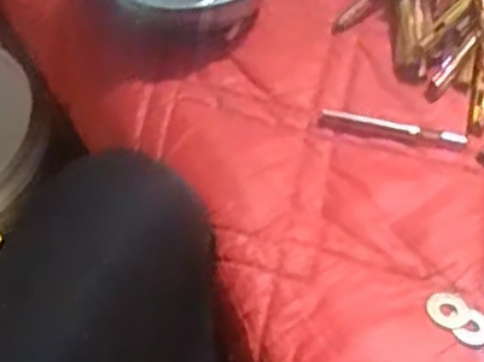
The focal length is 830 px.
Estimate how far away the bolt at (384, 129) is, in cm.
51.5
